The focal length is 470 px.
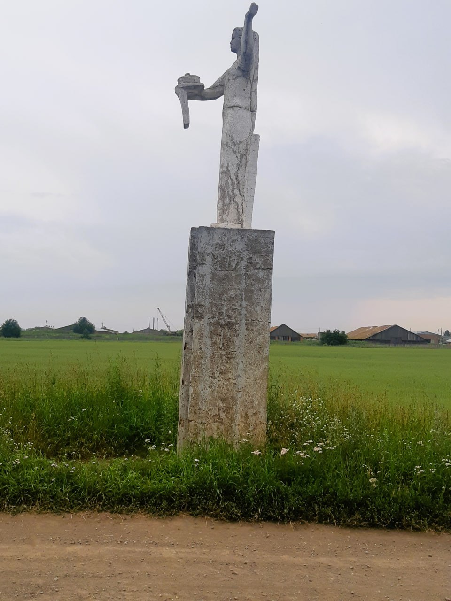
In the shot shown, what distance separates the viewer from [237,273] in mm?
5340

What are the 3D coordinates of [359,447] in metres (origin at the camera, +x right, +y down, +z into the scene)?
(1.39, 1.53, 4.91)

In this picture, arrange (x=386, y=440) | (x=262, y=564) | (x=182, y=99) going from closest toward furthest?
(x=262, y=564) → (x=386, y=440) → (x=182, y=99)

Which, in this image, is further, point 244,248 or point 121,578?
point 244,248

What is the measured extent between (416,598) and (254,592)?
1.03m

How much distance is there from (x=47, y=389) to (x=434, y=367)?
60.8 ft

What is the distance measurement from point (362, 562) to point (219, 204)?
13.2 ft

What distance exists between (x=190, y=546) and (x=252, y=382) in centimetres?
202

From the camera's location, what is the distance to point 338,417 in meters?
6.43

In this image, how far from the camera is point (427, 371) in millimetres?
18516

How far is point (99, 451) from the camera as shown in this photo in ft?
18.9

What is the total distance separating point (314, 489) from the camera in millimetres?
4211

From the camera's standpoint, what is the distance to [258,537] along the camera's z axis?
12.3 ft

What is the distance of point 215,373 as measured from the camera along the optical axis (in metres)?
5.26

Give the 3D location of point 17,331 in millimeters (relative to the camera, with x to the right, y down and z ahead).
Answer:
(-23572, 3489, 53625)

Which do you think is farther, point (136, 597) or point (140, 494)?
point (140, 494)

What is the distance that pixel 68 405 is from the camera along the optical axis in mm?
6352

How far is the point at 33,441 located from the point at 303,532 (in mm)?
3375

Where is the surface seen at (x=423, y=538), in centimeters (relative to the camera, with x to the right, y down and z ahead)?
(161, 192, 382)

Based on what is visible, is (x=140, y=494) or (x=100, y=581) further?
(x=140, y=494)

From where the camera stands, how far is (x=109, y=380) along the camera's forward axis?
7.06 m

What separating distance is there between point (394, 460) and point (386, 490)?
1.53 feet

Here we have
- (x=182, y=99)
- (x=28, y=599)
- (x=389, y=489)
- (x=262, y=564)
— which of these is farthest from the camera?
(x=182, y=99)
